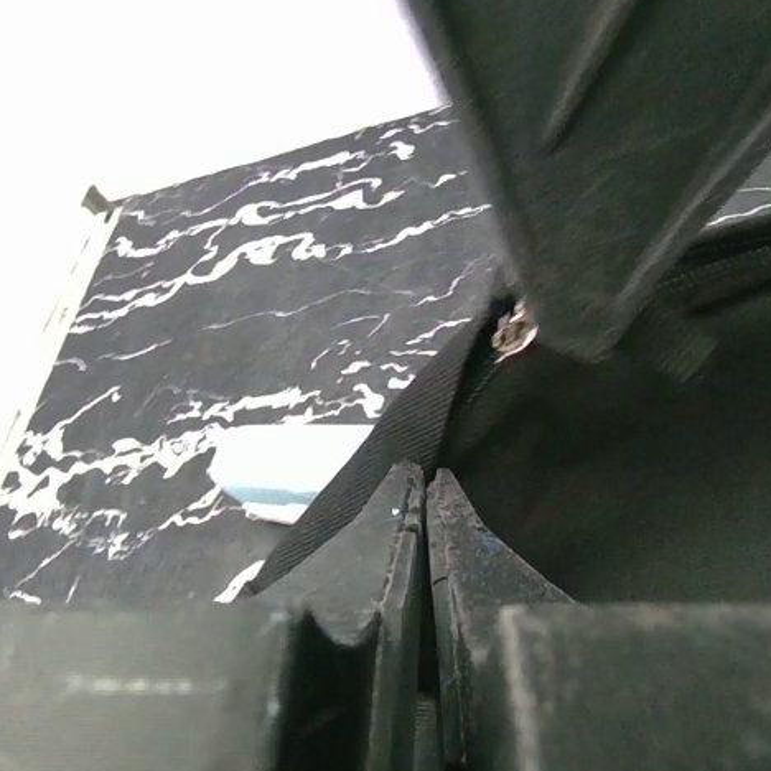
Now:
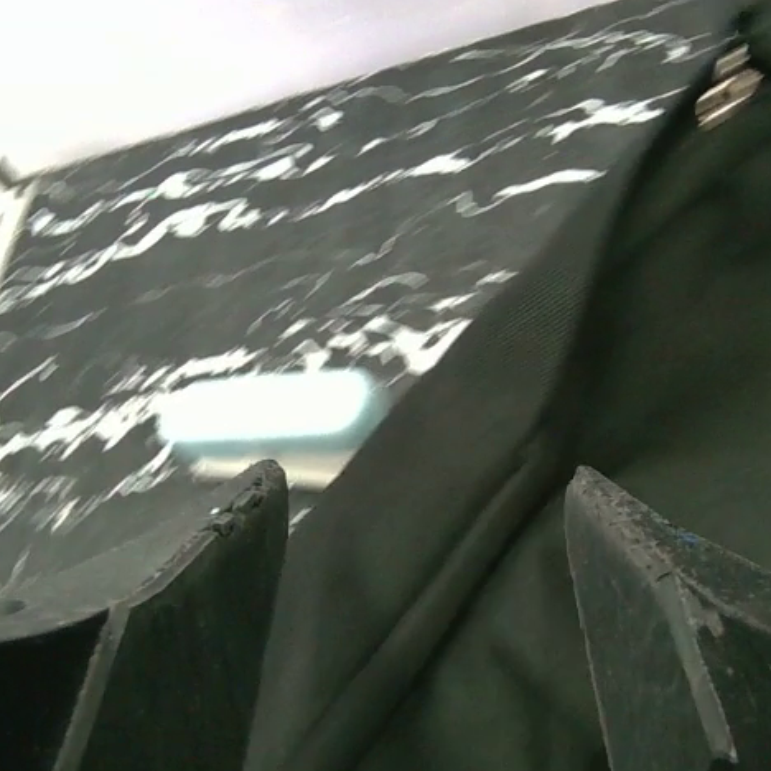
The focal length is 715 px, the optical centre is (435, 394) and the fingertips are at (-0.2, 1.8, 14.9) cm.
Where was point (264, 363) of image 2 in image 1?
[317, 405]
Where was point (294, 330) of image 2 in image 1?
[351, 370]
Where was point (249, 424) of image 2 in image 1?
[298, 472]
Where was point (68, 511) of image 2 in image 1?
[123, 538]
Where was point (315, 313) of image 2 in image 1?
[374, 354]
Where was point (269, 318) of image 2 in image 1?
[328, 357]
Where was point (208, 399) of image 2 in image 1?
[257, 441]
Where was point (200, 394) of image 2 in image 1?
[251, 434]
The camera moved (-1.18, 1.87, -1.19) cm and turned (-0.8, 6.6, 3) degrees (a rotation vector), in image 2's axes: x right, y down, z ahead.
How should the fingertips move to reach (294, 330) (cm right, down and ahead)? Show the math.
Match in image 1: (351, 370)
Lens distortion: small
Corrected for the turn = (351, 370) rotated by (0.8, -6.6, -3) degrees = (264, 366)
Parallax in y = 366 - 330 = 36 px
Pixels from centre = 366 - 394 = -28 px
Depth = (focal length · move down - pixels from centre · move ahead) / parallax = (715 · 1.87 - (-28) · (-1.19)) / 36 = (1337.05 - 33.32) / 36 = 1303.73 / 36 = 36.2 cm
Right of the camera = (x - centre x) · depth / focal length = (294 - 435) · 36.2 / 715 = -7.1 cm
Down from the camera = (y - centre y) · depth / focal length = (330 - 394) · 36.2 / 715 = -3.2 cm
Offset = (right, down, depth) - fingertips = (-7.1, -3.2, 36.2) - (-0.2, 1.8, 14.9) = (-6.9, -5.0, 21.3) cm
Between the fingers? no
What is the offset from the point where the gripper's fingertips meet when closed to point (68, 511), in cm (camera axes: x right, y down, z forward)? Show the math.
Match in image 1: (123, 538)
Lens distortion: small
Corrected for the turn = (123, 538) rotated by (0.8, -6.6, -3) degrees = (29, 555)
Parallax in y = 555 - 511 = 44 px
Pixels from centre = 555 - 394 = 161 px
Depth = (focal length · move down - pixels from centre · move ahead) / parallax = (715 · 1.87 - 161 · (-1.19)) / 44 = (1337.05 - (-191.59)) / 44 = 1528.64 / 44 = 34.7 cm
Right of the camera ≈ -17.9 cm
Down from the camera ≈ 5.8 cm
Offset = (right, down, depth) - fingertips = (-17.9, 5.8, 34.7) - (-0.2, 1.8, 14.9) = (-17.7, 4.0, 19.8) cm
Between the fingers? no
